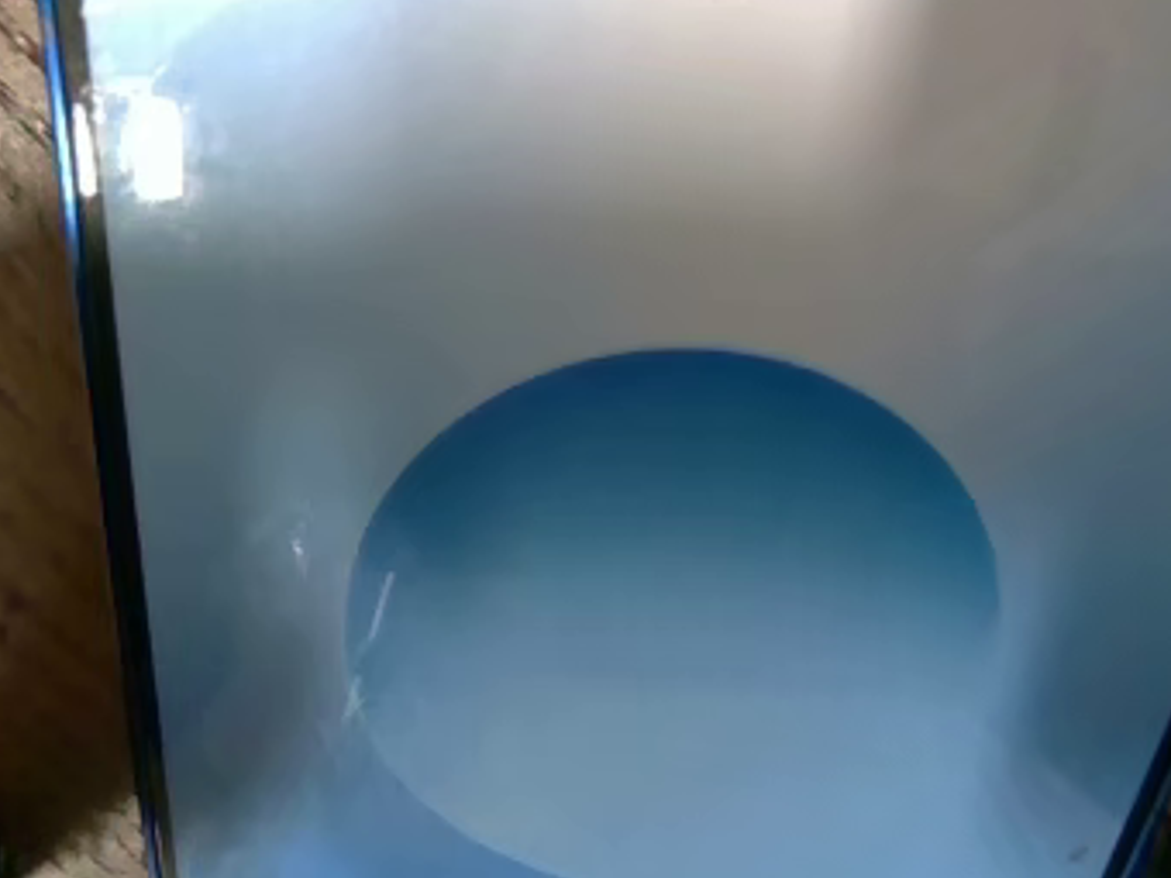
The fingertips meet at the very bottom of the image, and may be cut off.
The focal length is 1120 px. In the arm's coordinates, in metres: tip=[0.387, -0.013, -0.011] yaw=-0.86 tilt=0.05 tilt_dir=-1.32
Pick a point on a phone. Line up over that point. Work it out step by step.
Phone: at (745, 222)
Spot straight below the gripper: (531, 855)
Gap right in the picture ~ 0.011 m
Gap up in the picture ~ 0.056 m
Picture right, in the arm's axes = (cos(yaw), sin(yaw)) = (cos(-0.86), sin(-0.86)) = (0.652, -0.758)
Picture up, in the arm's axes = (-sin(yaw), cos(yaw)) = (0.758, 0.652)
Move = gap right * picture right + gap up * picture up = 0.011 * (0.652, -0.758) + 0.056 * (0.758, 0.652) = (0.050, 0.028) m
New position = tip + move = (0.387, -0.013) + (0.050, 0.028) = (0.437, 0.015) m
Length of the move = sqrt(0.050**2 + 0.028**2) = 0.057 m
Lined up before moving (within 0.02 m)? 0.057 >= 0.02, so no
